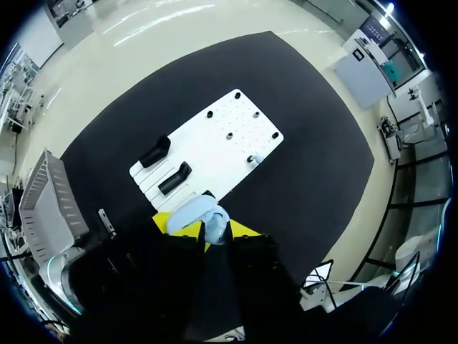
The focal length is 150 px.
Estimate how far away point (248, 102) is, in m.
0.317
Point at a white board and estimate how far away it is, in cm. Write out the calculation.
Position in the image: (217, 158)
Endpoints: (181, 126), (233, 188)
Span in pixels = √((233 − 181)² + (188 − 126)²) = 81 px
Actual span ≈ 15.9 cm
Depth = focal length × actual span / span in pixels = 150 × 15.9 / 81 = 29.4 cm
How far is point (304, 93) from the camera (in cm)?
35.4
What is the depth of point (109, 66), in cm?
103.6
